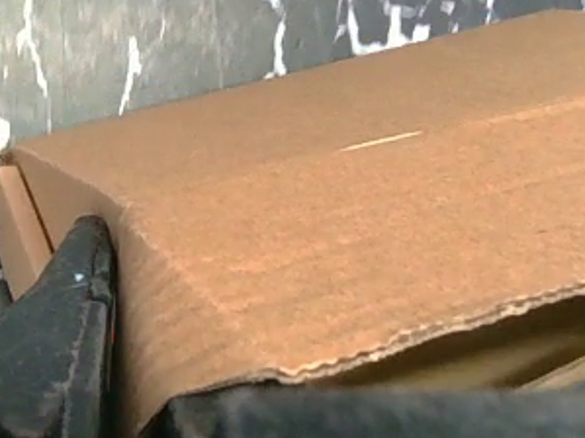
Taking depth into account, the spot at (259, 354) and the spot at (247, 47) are 190mm apart.
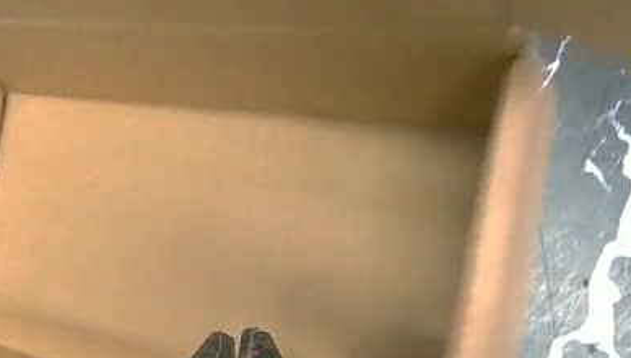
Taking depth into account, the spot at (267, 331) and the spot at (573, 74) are 123mm apart.
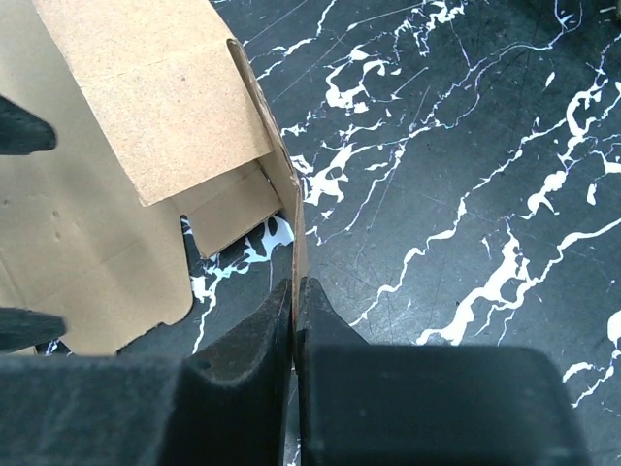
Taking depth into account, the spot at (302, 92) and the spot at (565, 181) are 149mm apart.
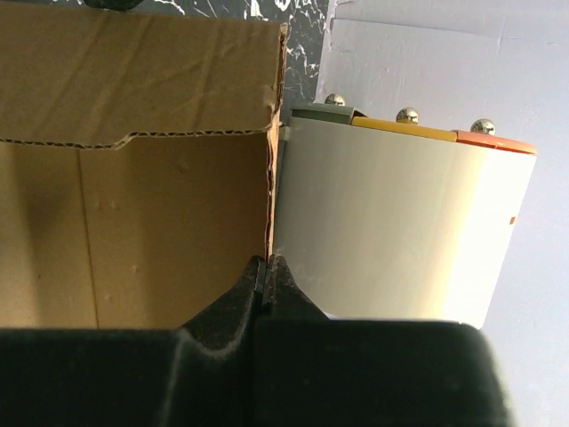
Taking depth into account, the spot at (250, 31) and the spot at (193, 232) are 98mm apart.
